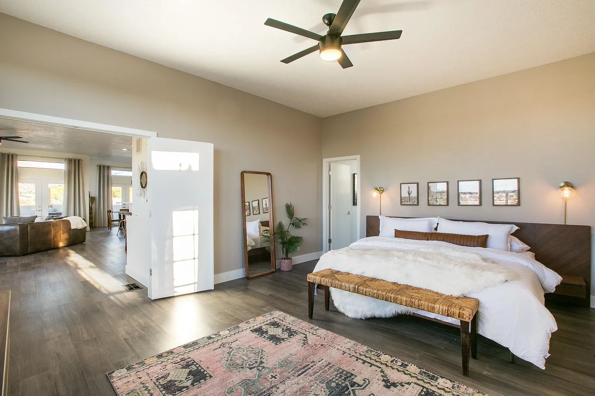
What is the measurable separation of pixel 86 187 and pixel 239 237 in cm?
900

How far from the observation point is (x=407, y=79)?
4191 mm

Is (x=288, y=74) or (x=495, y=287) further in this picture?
(x=288, y=74)

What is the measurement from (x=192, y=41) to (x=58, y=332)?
325 centimetres

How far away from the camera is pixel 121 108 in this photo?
347 cm

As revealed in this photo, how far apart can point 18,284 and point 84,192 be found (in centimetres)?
752

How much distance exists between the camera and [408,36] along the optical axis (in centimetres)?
309

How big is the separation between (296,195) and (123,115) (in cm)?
320

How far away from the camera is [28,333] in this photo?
267 cm

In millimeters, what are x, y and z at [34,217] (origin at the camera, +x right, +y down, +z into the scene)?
(-7230, 538, 7895)

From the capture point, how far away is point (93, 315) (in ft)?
10.2

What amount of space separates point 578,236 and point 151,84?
567 centimetres

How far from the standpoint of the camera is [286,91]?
473 cm

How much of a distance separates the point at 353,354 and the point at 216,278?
2.65 metres

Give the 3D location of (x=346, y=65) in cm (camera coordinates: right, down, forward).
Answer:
(50, -137, 296)

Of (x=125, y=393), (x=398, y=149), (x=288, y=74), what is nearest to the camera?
(x=125, y=393)

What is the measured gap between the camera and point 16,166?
915cm

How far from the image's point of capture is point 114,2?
2549 millimetres

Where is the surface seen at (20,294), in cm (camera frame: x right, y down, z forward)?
(-360, 126, 373)

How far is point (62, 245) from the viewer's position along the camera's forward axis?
7289 millimetres

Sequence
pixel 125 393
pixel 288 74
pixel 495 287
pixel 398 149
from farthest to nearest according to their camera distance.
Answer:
1. pixel 398 149
2. pixel 288 74
3. pixel 495 287
4. pixel 125 393

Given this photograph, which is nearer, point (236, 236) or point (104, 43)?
point (104, 43)
